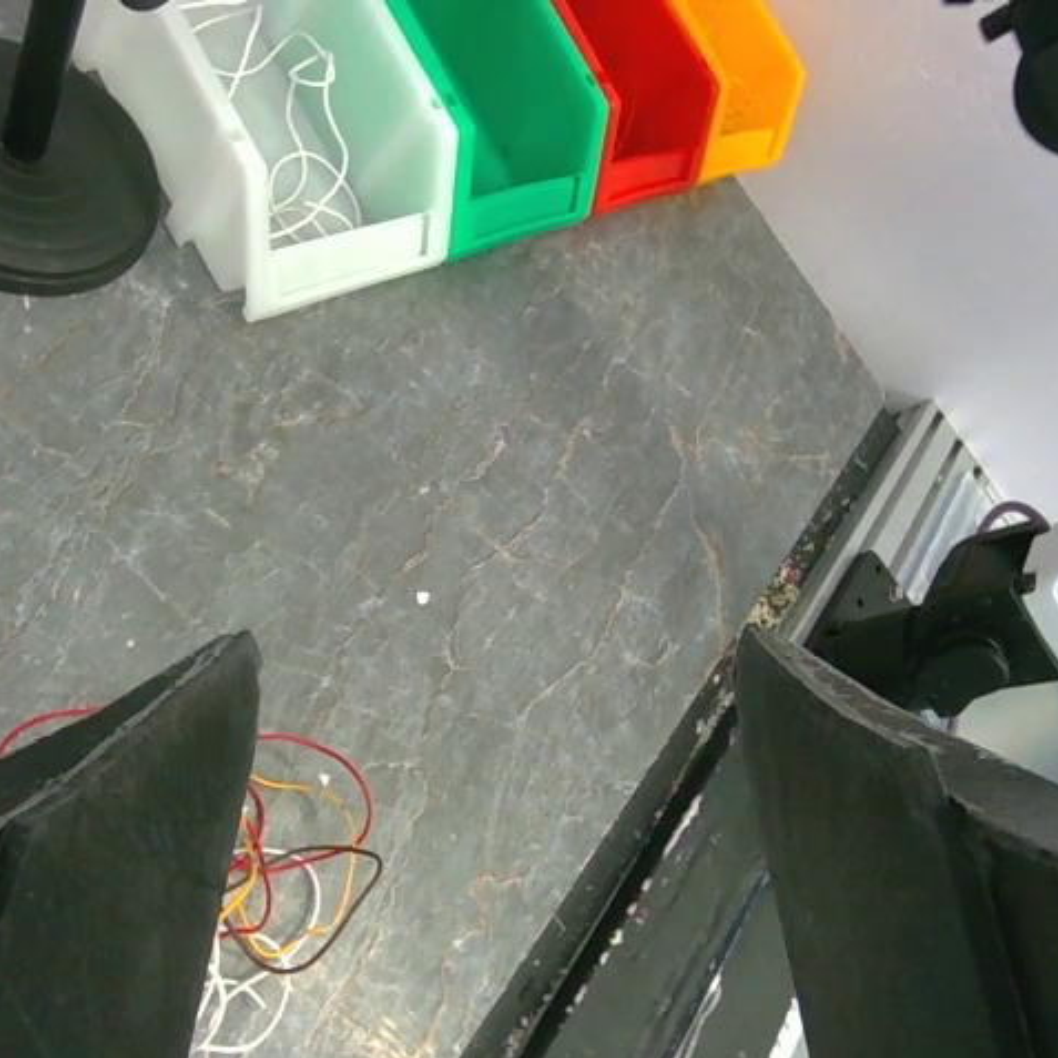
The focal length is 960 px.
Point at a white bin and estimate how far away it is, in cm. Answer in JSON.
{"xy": [216, 131], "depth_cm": 37.9}
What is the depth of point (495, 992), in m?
0.415
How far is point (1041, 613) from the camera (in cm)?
48.6
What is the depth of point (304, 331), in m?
0.463
